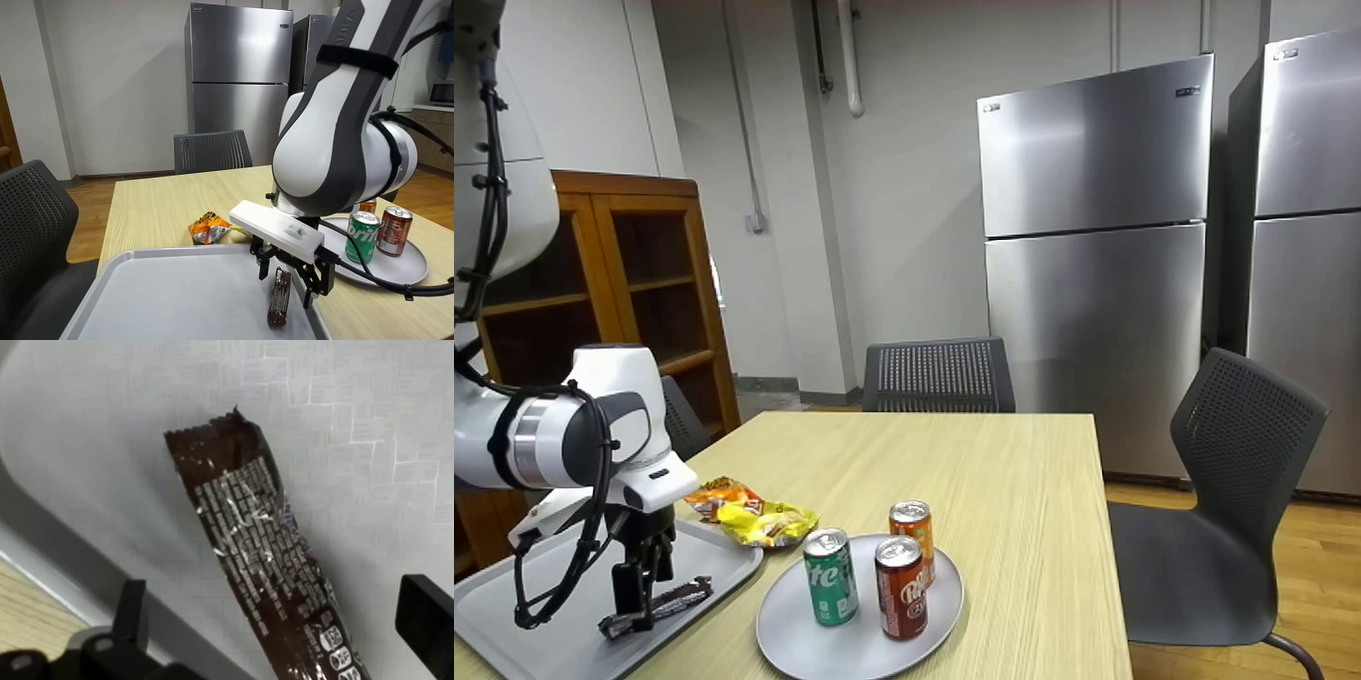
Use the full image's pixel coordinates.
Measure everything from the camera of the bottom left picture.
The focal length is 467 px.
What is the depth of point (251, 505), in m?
0.15
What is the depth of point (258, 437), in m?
0.15
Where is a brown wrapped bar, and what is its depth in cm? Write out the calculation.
Pixel: (257, 561)
Edge pixels: (227, 582), (308, 545)
Apparent span = √((308 − 227)² + (582 − 545)²) = 89 px
True span ≈ 3.1 cm
Depth = focal length × true span / apparent span = 467 × 3.1 / 89 = 16.3 cm
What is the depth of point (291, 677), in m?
0.17
